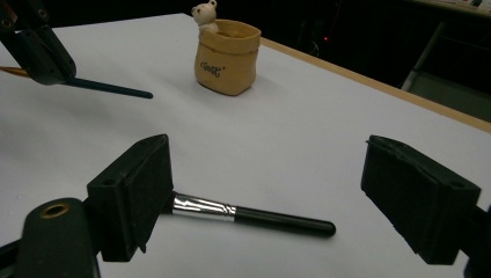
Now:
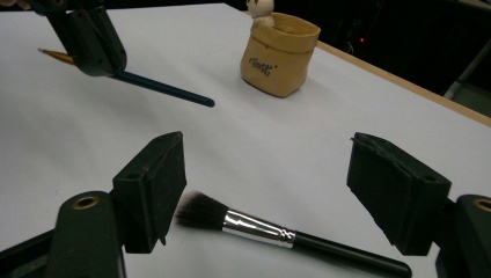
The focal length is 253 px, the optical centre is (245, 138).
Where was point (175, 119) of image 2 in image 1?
[132, 124]
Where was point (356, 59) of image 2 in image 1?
[309, 56]
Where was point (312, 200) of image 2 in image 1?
[257, 181]
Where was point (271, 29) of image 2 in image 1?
[215, 34]
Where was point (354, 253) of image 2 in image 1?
[288, 218]
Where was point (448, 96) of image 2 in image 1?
[406, 87]
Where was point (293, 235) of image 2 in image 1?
[234, 209]
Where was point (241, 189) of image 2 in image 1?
[193, 178]
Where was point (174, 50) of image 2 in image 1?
[132, 61]
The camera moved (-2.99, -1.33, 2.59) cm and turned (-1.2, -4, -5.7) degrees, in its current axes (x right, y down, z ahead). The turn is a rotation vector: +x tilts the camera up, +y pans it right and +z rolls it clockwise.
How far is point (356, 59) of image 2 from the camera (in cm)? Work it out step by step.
In image 1: (309, 56)
Lens distortion: small
Corrected for the turn = (309, 56) rotated by (1.2, 4, 5.7) degrees = (337, 56)
Disparity in x = 337 - 356 = -19 px
Pixels from centre = 337 - 245 = 92 px
Depth = (focal length * move right - pixels from centre * move ahead) / disparity = (253 * (-2.99) - 92 * 2.59) / (-19) = (-756.47 - 238.28) / (-19) = -994.75 / (-19) = 52.4 cm
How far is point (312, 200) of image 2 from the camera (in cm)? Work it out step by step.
In image 1: (257, 181)
Lens distortion: small
Corrected for the turn = (257, 181) rotated by (1.2, 4, 5.7) degrees = (271, 178)
Disparity in x = 271 - 312 = -41 px
Pixels from centre = 271 - 245 = 26 px
Depth = (focal length * move right - pixels from centre * move ahead) / disparity = (253 * (-2.99) - 26 * 2.59) / (-41) = (-756.47 - 67.34) / (-41) = -823.81 / (-41) = 20.1 cm
